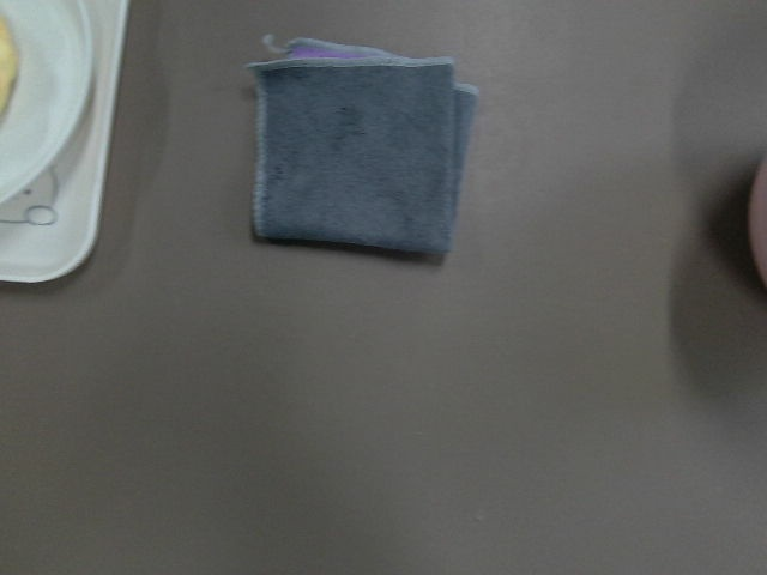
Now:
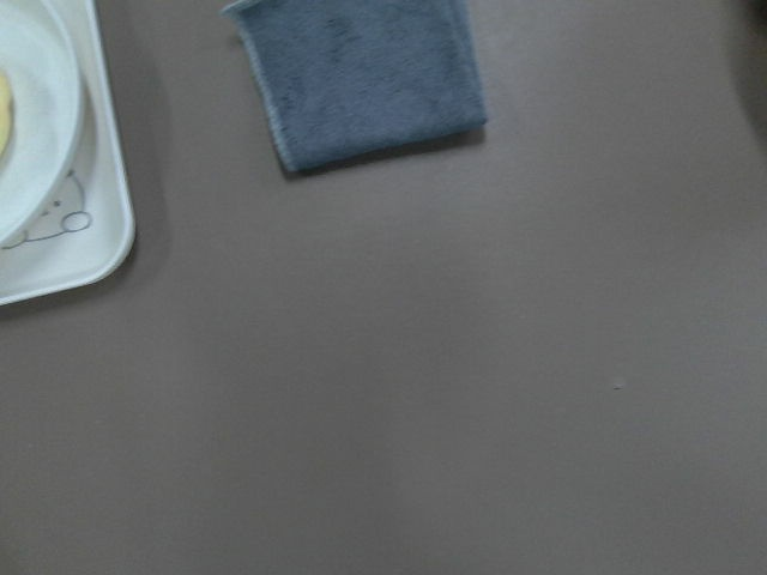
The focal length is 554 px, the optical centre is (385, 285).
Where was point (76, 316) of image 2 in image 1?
[13, 304]
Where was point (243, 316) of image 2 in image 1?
[173, 355]
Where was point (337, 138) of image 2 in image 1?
[312, 221]
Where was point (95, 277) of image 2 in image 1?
[43, 275]
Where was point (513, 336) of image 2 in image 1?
[410, 449]
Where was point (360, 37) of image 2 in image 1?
[363, 135]
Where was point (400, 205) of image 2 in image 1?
[350, 299]
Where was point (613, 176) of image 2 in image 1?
[542, 335]
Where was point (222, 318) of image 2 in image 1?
[152, 350]
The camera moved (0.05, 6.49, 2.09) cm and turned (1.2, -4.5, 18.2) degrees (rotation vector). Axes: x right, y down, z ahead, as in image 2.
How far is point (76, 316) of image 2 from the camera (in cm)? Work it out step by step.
Same point in image 1: (13, 304)
Lens distortion: small
Without the rotation = (13, 304) rotated by (-1.2, 4.5, -18.2) degrees = (96, 418)
Disparity in y = 418 - 316 = 102 px
Pixels from centre = 418 - 285 = 133 px
Depth = (focal length * move down - pixels from centre * move ahead) / disparity = (554 * 6.49 - 133 * 2.09) / 102 = (3595.46 - 277.97) / 102 = 3317.49 / 102 = 32.5 cm
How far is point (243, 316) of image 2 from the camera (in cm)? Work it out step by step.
Same point in image 1: (173, 355)
Lens distortion: small
Without the rotation = (173, 355) rotated by (-1.2, 4.5, -18.2) degrees = (253, 420)
Disparity in y = 420 - 316 = 104 px
Pixels from centre = 420 - 285 = 135 px
Depth = (focal length * move down - pixels from centre * move ahead) / disparity = (554 * 6.49 - 135 * 2.09) / 104 = (3595.46 - 282.15) / 104 = 3313.31 / 104 = 31.9 cm
